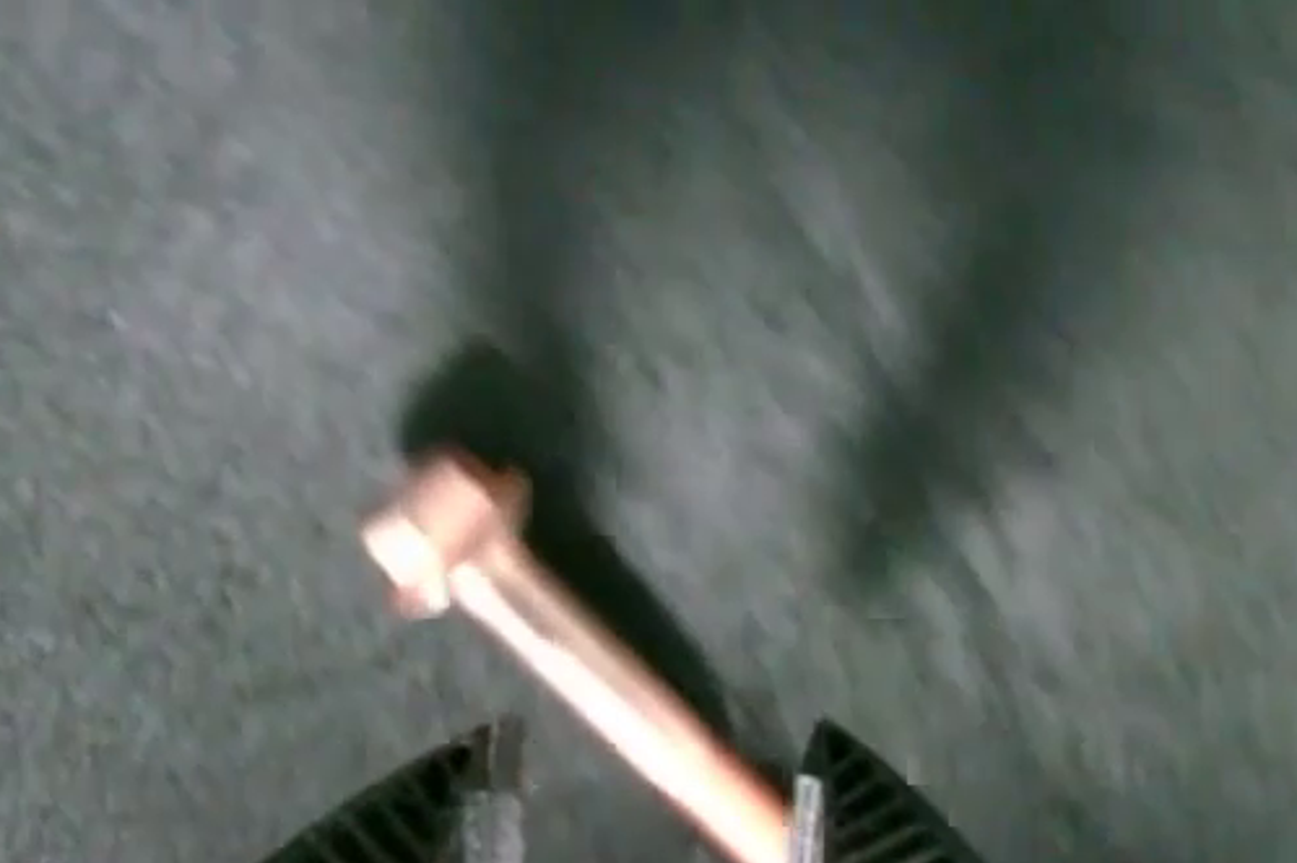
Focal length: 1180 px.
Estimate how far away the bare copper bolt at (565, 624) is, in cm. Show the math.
True size ≈ 5.8 cm
Opposite edges: (395, 491), (772, 786)
Size in pixels = √((772 - 395)² + (786 - 491)²) = 479 px
Distance = focal length × true size / size in pixels = 1180 × 5.8 / 479 = 14.3 cm
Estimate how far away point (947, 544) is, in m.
0.128
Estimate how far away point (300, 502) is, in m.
0.137
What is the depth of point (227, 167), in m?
0.122
